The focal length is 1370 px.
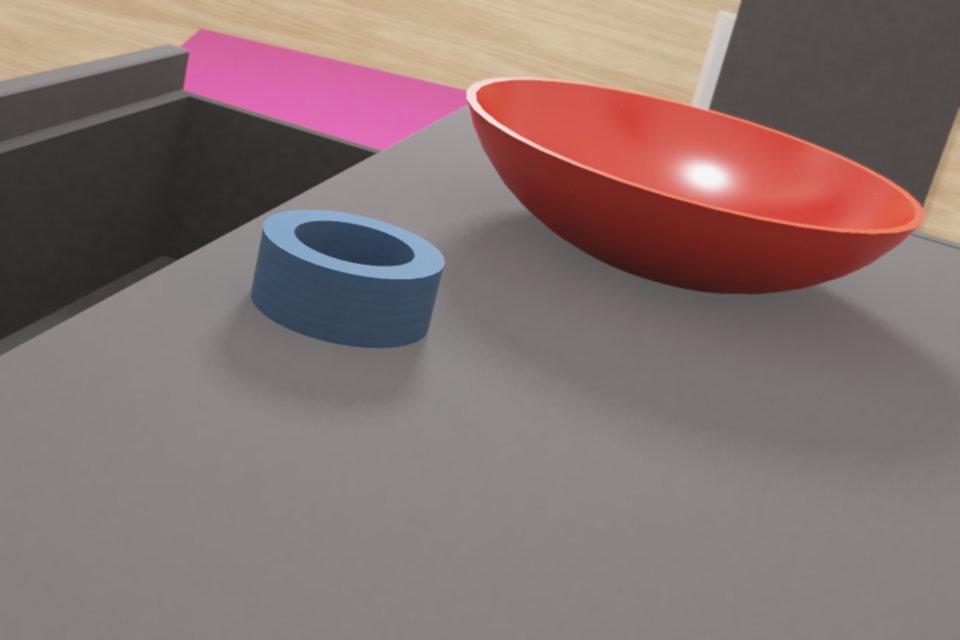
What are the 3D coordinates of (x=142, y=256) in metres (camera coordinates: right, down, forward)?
(-0.164, -0.031, 0.663)

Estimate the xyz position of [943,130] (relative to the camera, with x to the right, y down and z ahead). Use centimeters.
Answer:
(104.3, -42.7, 308.3)

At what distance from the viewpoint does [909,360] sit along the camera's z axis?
1.435 feet

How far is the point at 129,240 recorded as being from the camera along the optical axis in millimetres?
644

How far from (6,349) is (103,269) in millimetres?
86

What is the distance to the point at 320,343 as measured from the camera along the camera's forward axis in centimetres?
33.9

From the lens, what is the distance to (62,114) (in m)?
0.565

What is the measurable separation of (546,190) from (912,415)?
0.127 m

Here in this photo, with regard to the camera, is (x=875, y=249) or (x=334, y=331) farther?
(x=875, y=249)

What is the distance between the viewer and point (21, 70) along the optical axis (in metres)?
3.612

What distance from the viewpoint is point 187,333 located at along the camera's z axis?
326mm

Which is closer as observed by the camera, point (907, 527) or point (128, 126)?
point (907, 527)

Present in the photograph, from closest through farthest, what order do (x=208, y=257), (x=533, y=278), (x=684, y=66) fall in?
(x=208, y=257) < (x=533, y=278) < (x=684, y=66)

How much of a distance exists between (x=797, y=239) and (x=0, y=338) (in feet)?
1.076

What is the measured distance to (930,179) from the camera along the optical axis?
3.124m

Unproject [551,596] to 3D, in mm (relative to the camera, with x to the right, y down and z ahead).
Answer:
(13, 52, 255)

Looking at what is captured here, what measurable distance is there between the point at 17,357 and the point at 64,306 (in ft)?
1.047

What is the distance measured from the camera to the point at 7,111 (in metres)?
0.525

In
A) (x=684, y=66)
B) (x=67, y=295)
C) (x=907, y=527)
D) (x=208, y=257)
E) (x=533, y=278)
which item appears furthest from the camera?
(x=684, y=66)

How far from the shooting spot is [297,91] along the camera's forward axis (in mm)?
1653

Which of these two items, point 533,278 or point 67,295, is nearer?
point 533,278

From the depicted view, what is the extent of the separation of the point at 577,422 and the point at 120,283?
36.6cm
